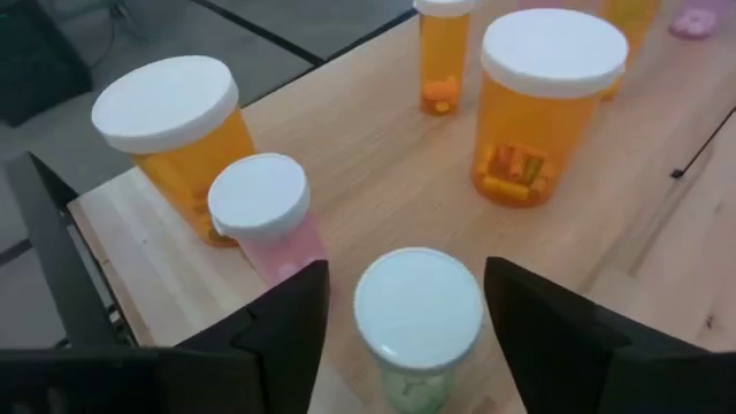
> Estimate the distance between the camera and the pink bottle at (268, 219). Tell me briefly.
That's 93 millimeters.
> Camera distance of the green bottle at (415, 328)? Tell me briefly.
72 millimeters.
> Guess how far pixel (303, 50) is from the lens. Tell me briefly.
It's 2156 millimeters away.
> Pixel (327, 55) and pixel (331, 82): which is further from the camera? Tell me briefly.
The more distant is pixel (327, 55).
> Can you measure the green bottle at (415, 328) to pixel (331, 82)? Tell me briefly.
Approximately 194 millimeters.
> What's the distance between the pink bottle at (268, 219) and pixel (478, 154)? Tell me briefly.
Approximately 102 millimeters.
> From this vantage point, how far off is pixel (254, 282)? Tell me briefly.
Roughly 148 millimeters.
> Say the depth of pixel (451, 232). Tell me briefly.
Somewhere near 156 millimeters.
